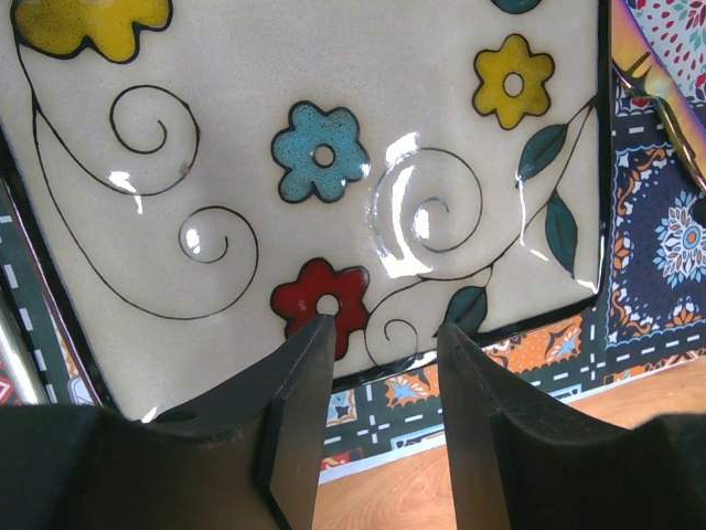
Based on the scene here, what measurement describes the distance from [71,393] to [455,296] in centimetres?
15.3

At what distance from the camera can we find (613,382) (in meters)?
0.24

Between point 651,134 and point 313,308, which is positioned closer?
point 313,308

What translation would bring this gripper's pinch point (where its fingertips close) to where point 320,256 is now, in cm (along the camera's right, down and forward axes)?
(-2.2, -2.3, 3.4)

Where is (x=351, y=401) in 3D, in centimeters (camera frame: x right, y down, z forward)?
(0.0, 6.0, 21.1)

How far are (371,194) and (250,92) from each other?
0.06 m

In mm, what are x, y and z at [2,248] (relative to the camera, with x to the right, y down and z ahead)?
(-117, -5, 166)

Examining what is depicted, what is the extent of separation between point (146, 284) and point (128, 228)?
20 millimetres

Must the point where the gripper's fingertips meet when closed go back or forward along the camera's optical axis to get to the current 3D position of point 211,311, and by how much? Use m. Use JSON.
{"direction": "forward", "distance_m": 0.028}

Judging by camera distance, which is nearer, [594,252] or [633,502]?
[633,502]

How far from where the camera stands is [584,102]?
183 mm

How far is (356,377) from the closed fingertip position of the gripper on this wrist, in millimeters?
47

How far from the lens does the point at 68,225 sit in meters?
0.16

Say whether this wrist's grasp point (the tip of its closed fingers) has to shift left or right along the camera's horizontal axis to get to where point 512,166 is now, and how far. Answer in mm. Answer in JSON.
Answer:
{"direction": "right", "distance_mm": 56}

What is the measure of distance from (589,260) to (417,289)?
8.0cm

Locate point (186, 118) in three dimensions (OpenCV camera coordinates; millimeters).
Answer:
(-54, -48, 160)

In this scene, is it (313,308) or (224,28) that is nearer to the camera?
(224,28)

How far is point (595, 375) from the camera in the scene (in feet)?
0.79

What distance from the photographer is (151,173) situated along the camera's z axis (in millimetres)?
162

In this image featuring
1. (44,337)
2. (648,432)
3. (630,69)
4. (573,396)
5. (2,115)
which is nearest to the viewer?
(648,432)

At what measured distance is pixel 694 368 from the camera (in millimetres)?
264

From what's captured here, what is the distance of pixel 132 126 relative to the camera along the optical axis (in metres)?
0.16

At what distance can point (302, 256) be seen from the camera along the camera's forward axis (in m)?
0.18

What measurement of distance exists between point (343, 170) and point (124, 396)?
0.11 metres

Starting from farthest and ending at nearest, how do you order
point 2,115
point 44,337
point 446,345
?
point 44,337 → point 2,115 → point 446,345

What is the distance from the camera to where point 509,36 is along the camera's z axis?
0.18 metres

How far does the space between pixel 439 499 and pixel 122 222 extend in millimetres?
199
